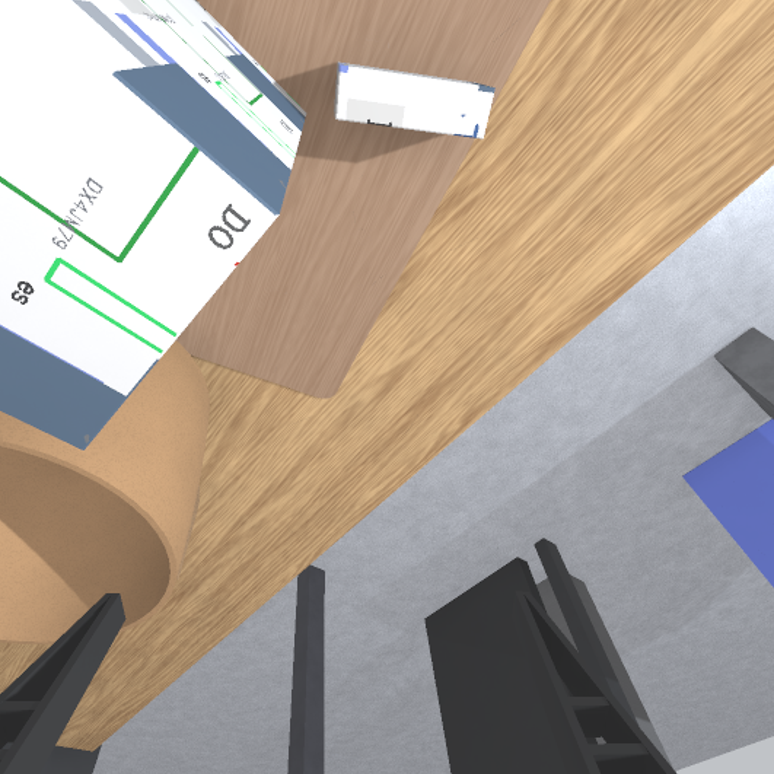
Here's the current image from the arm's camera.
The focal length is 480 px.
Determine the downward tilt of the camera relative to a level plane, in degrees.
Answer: 54 degrees
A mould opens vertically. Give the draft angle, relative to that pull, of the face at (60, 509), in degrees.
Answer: 5 degrees
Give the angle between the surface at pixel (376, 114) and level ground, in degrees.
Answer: 0 degrees
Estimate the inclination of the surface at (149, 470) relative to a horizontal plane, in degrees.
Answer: 89 degrees
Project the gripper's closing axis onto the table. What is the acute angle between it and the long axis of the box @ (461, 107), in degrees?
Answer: 7 degrees
